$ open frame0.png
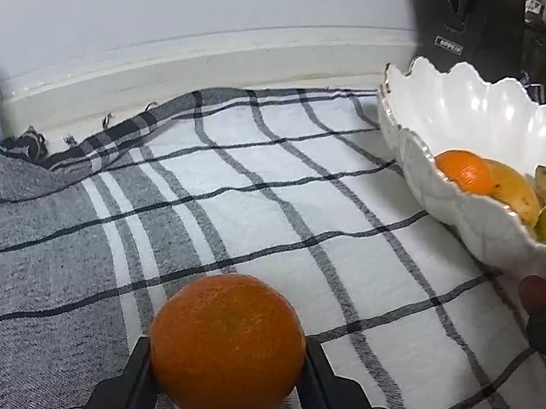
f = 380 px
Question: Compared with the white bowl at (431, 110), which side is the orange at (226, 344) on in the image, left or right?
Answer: left

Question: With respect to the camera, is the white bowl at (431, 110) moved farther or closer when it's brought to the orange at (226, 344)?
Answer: closer

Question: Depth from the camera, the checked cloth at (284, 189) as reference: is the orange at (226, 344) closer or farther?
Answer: closer

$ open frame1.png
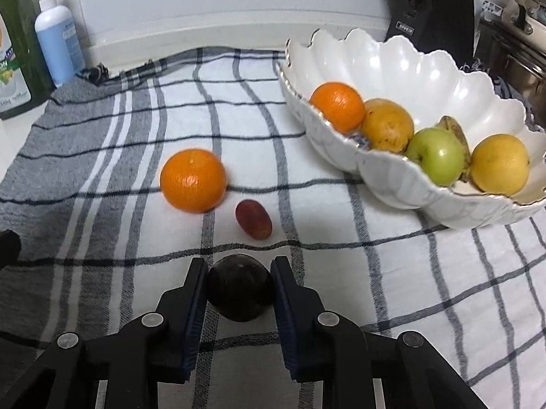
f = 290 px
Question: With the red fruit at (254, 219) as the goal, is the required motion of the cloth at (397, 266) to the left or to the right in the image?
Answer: left

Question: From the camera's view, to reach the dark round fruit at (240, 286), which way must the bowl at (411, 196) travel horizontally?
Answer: left

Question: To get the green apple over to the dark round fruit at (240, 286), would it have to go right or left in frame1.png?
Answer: left

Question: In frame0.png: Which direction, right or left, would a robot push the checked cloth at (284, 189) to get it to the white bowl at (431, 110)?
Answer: right

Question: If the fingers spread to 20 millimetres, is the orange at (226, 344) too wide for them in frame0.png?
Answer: yes

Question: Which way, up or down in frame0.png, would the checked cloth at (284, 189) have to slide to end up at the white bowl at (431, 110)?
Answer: up

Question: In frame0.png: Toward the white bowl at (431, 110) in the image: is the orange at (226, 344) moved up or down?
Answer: up

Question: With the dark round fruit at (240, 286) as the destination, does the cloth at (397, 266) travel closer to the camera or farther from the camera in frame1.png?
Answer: closer

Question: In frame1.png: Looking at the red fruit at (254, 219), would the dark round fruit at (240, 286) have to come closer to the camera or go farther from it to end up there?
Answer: farther

